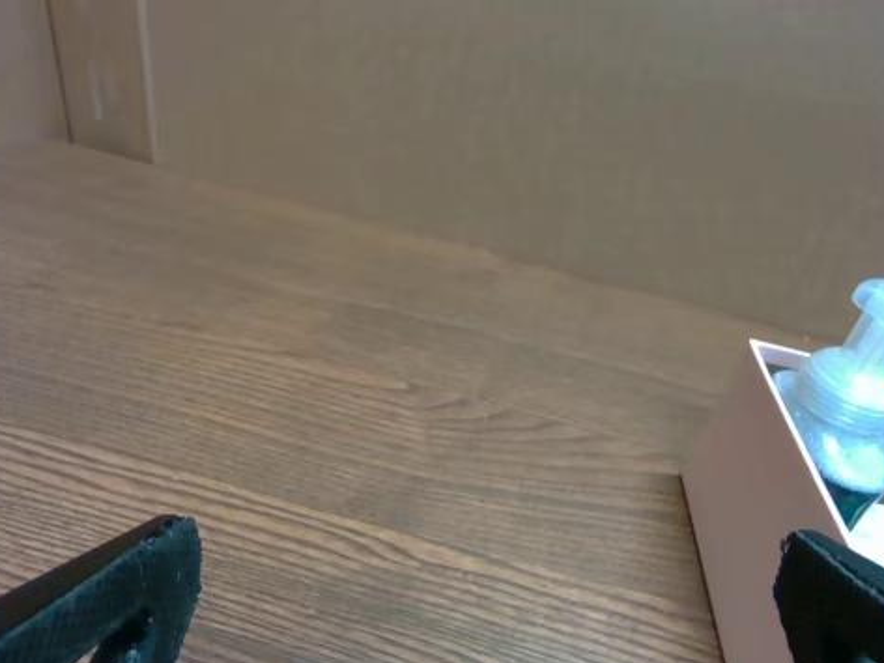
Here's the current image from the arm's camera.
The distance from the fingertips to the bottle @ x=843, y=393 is 224 mm.
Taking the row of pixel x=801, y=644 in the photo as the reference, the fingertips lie above it.
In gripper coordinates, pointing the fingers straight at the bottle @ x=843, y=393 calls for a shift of 153 mm right and 62 mm down.
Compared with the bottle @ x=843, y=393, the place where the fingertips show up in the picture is lower.
